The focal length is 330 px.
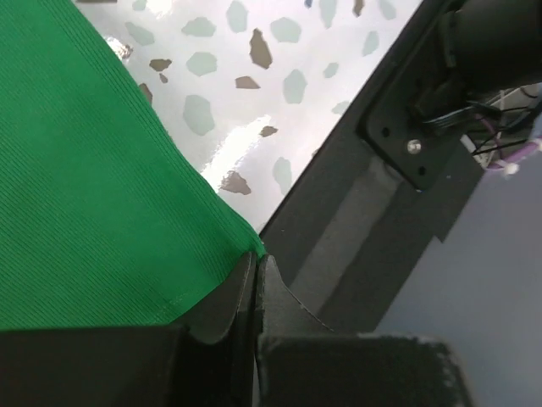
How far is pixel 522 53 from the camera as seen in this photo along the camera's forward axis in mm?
175

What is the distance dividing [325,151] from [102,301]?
0.14m

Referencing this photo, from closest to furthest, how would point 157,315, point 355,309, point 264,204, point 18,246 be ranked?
point 18,246, point 157,315, point 264,204, point 355,309

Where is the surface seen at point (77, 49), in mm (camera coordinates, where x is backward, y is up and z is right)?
(-141, 67, -86)

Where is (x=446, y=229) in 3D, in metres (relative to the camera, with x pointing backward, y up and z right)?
(-0.246, -0.017, 0.128)

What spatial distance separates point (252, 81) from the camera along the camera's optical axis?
18.2cm

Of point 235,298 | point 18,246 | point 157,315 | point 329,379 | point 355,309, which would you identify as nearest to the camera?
point 329,379

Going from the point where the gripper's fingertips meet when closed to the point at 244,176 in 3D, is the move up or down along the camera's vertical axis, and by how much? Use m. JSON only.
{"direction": "up", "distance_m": 0.041}

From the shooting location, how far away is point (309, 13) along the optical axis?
0.620ft

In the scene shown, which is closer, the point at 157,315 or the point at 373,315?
the point at 157,315

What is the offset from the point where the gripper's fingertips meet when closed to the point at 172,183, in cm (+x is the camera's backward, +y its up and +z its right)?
(-0.9, 3.5, -4.1)

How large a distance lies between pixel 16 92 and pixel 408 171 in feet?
0.70

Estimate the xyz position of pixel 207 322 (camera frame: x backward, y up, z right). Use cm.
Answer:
(-7.6, -2.7, -1.6)

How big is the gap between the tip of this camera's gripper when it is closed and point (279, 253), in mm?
53

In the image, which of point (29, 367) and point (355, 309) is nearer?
point (29, 367)

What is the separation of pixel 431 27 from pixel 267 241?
17.2 cm

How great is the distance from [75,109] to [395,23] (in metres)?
0.19

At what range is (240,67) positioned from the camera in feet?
0.58

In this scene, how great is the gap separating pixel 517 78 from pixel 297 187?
0.461 feet

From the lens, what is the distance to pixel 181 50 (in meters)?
0.17

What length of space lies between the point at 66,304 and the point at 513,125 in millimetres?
324

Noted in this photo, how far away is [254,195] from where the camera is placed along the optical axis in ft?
0.63

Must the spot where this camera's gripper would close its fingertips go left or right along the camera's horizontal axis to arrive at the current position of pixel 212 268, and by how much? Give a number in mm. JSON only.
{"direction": "left", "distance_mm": 24}

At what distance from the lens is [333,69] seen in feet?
0.65

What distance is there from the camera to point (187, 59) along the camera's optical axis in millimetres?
168

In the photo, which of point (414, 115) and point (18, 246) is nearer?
point (18, 246)

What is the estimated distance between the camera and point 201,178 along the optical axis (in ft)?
0.52
